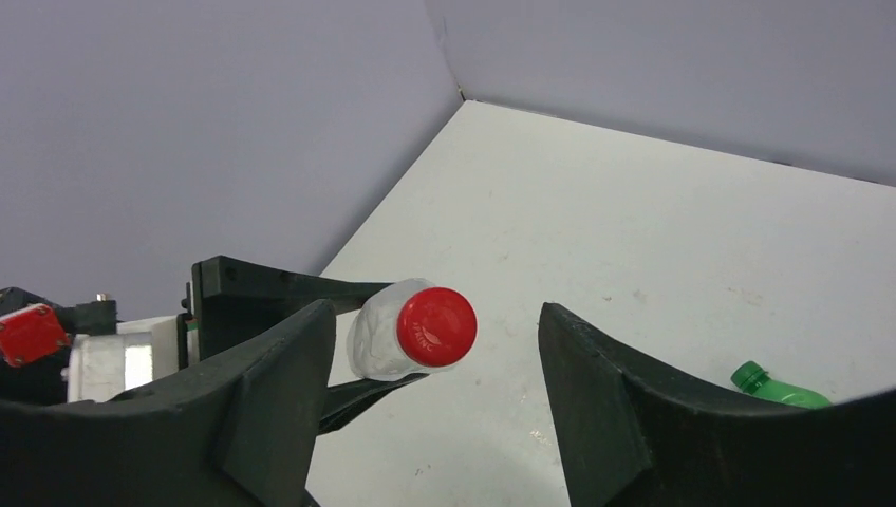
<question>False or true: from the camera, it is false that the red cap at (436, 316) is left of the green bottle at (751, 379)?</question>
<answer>false</answer>
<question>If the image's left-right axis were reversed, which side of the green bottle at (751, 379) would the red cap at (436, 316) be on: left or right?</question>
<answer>right</answer>
